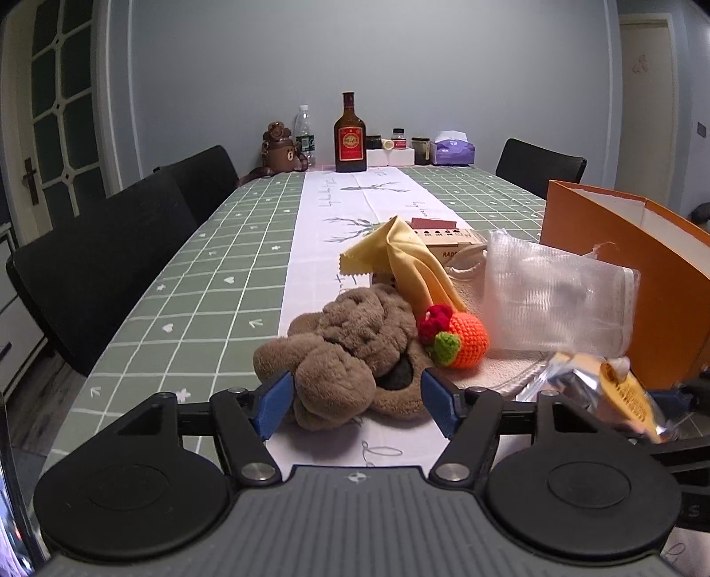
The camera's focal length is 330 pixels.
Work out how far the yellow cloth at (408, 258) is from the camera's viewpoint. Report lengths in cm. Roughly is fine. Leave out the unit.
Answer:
25
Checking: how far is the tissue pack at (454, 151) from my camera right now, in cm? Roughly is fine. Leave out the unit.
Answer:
105
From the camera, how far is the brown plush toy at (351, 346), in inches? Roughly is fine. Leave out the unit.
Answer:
9
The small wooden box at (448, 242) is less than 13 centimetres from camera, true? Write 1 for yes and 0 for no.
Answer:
0
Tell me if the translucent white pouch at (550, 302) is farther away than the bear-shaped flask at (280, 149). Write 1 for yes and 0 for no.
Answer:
0
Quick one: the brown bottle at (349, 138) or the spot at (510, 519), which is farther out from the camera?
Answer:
brown bottle at (349, 138)
